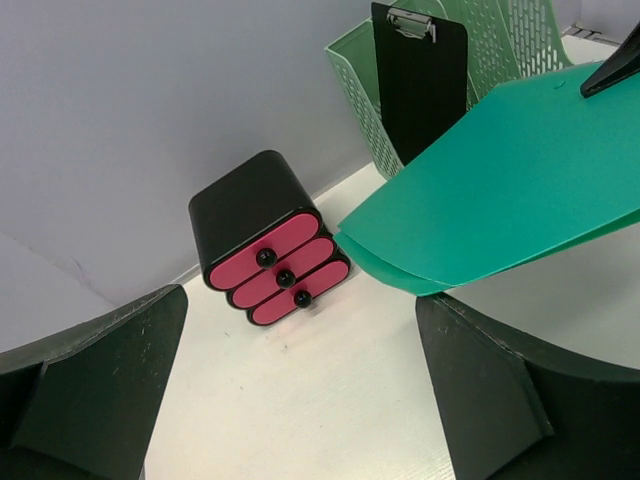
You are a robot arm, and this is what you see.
> Distance of pixel column 526, row 342 from the lens?
A: 8.8 cm
B: 2.8 cm
C: 5.0 cm
D: 1.6 cm
A: 8.8 cm
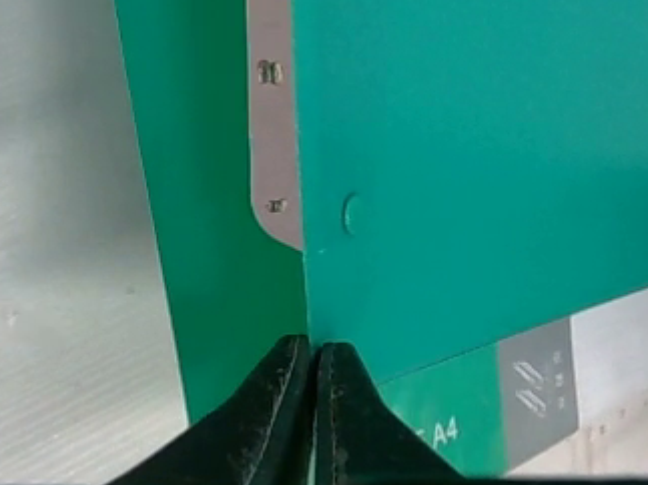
> Distance of pixel column 253, row 465 from the lens?
A: 12.5 cm
B: 18.6 cm
C: 5.7 cm
D: 8.4 cm
D: 8.4 cm
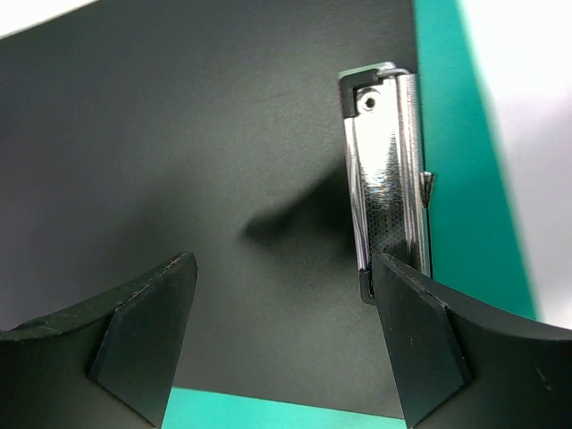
> Distance of pixel column 222, row 389 from the lens?
A: 20.3 cm
B: 31.3 cm
C: 48.2 cm
A: 20.3 cm
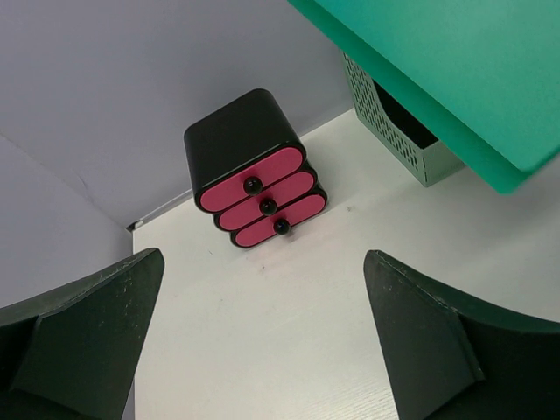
> Distance of pixel column 500, row 404 from the lens?
A: 11.3 cm
B: 19.9 cm
C: 6.4 cm
C: 6.4 cm
